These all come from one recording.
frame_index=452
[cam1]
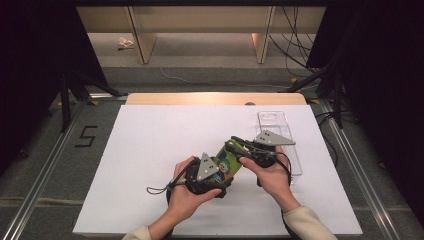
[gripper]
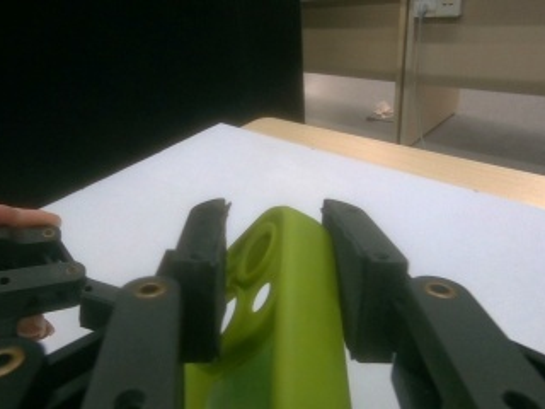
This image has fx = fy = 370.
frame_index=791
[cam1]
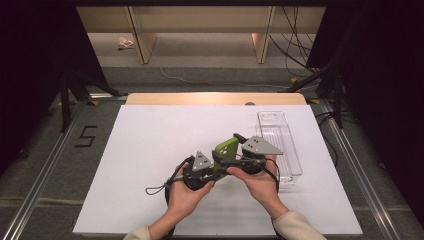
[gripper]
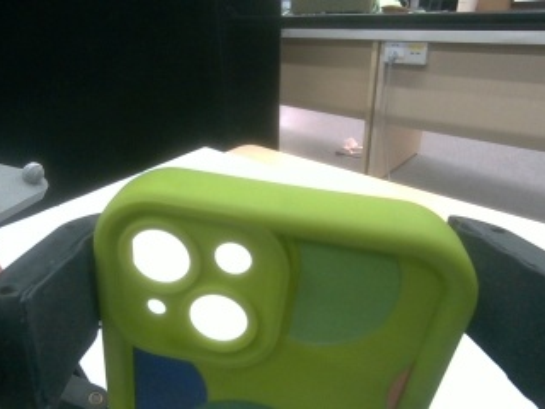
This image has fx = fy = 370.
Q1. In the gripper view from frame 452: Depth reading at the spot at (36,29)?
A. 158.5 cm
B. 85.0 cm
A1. B

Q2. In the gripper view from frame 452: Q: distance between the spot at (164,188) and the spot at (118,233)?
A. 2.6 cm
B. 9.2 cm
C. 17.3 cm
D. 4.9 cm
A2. B

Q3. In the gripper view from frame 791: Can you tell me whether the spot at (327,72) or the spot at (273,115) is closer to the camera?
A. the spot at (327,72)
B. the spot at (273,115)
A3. B

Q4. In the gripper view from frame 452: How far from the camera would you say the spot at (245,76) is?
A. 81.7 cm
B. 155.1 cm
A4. B

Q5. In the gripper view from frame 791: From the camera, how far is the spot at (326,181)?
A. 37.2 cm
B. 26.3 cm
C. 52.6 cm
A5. C

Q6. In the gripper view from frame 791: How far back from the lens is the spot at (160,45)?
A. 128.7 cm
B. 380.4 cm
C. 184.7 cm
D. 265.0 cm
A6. A

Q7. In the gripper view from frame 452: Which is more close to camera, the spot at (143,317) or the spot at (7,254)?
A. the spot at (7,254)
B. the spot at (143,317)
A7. B

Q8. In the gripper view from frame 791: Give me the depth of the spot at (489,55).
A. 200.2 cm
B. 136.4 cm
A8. B

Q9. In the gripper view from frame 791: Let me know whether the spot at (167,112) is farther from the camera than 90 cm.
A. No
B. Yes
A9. B

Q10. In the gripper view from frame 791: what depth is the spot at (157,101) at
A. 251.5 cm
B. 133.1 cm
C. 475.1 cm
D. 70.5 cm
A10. B

